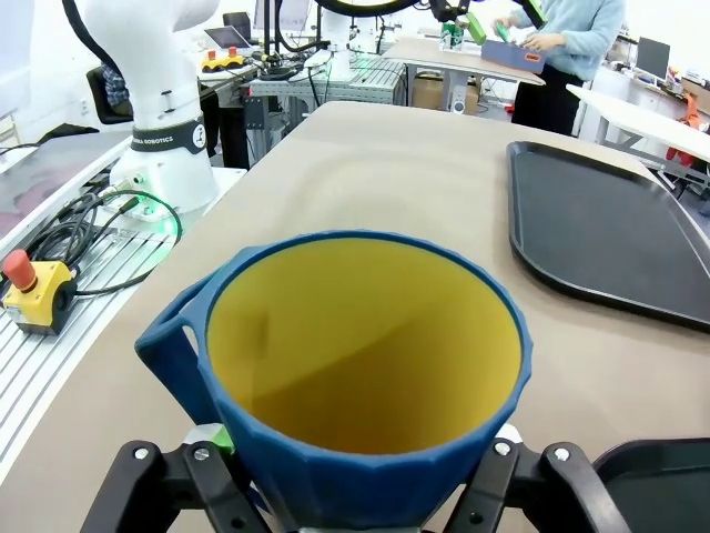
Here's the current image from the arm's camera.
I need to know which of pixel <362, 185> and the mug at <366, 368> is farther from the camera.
Pixel <362, 185> lies farther out.
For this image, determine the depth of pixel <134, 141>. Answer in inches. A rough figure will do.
21 in from the camera.
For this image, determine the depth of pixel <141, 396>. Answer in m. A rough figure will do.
0.20 m from the camera.
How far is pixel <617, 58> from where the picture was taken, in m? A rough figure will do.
Close to 3.44 m.
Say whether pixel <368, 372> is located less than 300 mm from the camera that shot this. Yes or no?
yes
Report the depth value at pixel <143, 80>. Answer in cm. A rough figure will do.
It's roughly 46 cm from the lens.
